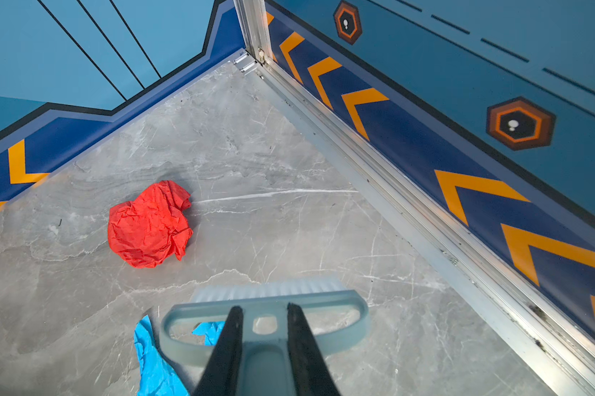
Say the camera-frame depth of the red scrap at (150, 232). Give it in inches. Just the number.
12.6

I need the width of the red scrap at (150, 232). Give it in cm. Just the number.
10.4

